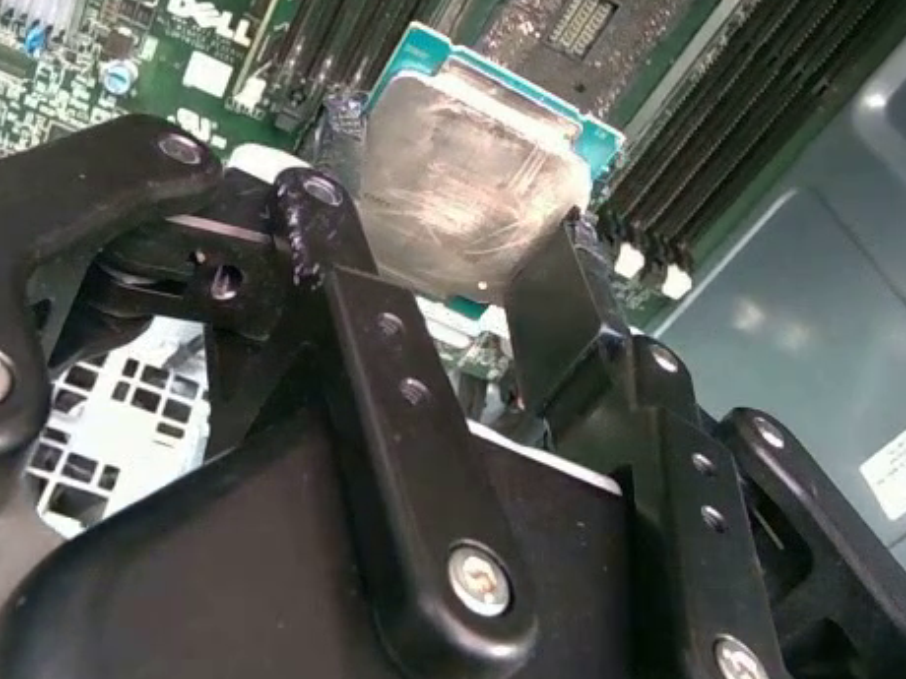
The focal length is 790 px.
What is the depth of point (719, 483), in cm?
9.2
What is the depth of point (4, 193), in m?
0.081
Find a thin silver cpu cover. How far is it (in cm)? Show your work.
Position in the image: (473, 172)
Opposite edges: (365, 140), (548, 231)
Apparent size = √((548 − 365)² + (231 − 140)²) = 204 px
True size ≈ 3.9 cm
Distance = focal length × true size / apparent size = 790 × 3.9 / 204 = 15.1 cm
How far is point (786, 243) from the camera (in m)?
0.253
